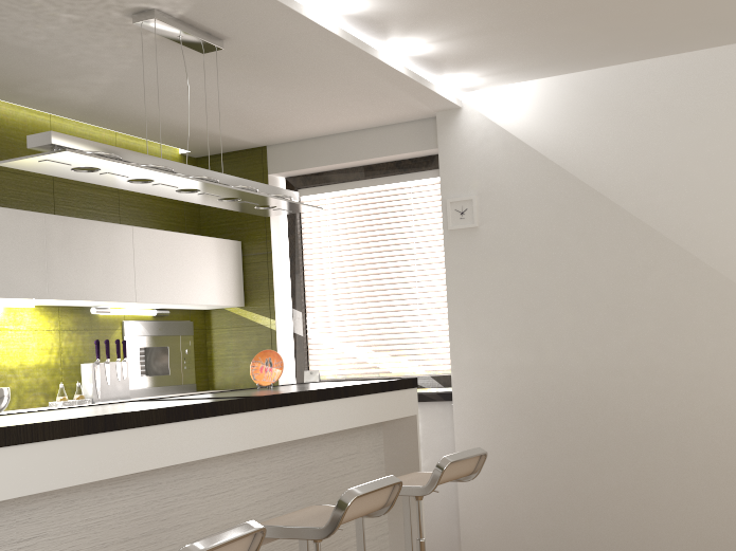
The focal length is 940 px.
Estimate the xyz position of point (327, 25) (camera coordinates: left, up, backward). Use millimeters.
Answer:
(171, 1064, -4075)

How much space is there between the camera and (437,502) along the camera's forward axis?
218 inches

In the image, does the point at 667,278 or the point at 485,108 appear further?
the point at 485,108

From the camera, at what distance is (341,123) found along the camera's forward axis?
5.70 metres

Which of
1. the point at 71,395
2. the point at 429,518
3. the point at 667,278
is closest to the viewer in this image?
the point at 667,278

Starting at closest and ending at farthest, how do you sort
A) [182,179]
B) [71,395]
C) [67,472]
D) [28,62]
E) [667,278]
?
[67,472] < [182,179] < [28,62] < [667,278] < [71,395]

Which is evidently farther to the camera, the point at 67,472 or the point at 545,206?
the point at 545,206

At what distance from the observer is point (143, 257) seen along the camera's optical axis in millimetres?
5363

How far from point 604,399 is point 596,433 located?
0.62 feet

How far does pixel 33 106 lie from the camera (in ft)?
16.4

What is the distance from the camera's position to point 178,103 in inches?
200

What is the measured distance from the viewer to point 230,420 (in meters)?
3.45

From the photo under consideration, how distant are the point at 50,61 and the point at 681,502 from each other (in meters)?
3.77

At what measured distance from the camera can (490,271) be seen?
535 cm

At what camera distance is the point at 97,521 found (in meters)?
3.08

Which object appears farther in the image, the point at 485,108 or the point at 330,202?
the point at 330,202

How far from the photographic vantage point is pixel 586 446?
5048 mm

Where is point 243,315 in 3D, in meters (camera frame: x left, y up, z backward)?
(0.83, -0.27, -6.23)

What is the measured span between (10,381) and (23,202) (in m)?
0.95

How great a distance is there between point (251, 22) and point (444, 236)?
197cm

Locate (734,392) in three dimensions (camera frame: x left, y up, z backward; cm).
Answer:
(-187, -60, -472)

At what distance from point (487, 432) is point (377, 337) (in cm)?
105

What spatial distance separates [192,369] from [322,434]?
92.3 inches
